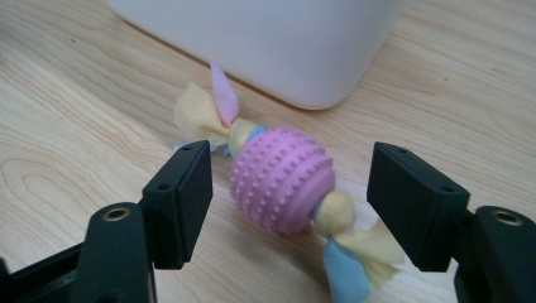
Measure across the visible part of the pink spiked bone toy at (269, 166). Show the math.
Real size ≈ 14.9 cm
Opposite edges: (188, 85), (384, 281)
Size in pixels = √((384 − 188)² + (281 − 85)²) = 277 px
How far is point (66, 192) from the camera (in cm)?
17.4
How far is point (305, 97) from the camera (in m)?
0.192
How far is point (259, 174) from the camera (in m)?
0.130
